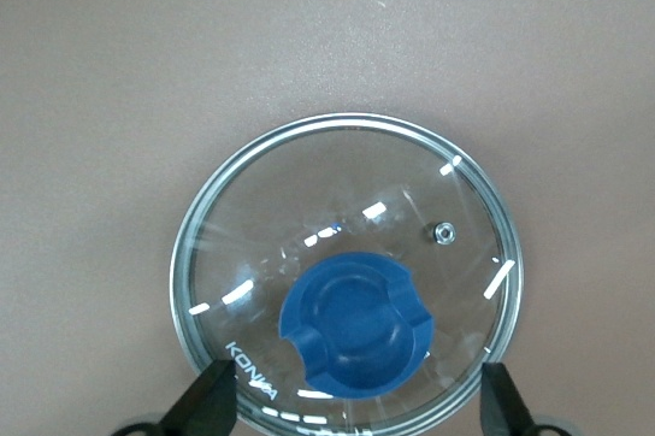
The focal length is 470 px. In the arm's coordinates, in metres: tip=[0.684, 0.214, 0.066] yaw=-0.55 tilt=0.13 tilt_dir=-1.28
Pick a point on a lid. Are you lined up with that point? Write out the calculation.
Lid: at (346, 263)
Going straight down, the gripper lands at: (357, 346)
Error right in the picture ≈ -0.003 m
Error up in the picture ≈ 0.034 m
Picture right, in the arm's axes = (cos(yaw), sin(yaw)) = (cos(-0.55), sin(-0.55)) = (0.853, -0.523)
Picture up, in the arm's axes = (-sin(yaw), cos(yaw)) = (0.523, 0.853)
Move = error right × picture right + error up × picture up = -0.003 × (0.853, -0.523) + 0.034 × (0.523, 0.853) = (0.015, 0.031) m
New position = tip + move = (0.684, 0.214) + (0.015, 0.031) = (0.699, 0.245) m
Distance to move = √(0.015² + 0.031²) = 0.034 m
Lined up (within 0.02 m)? 0.034 ≥ 0.02, so no
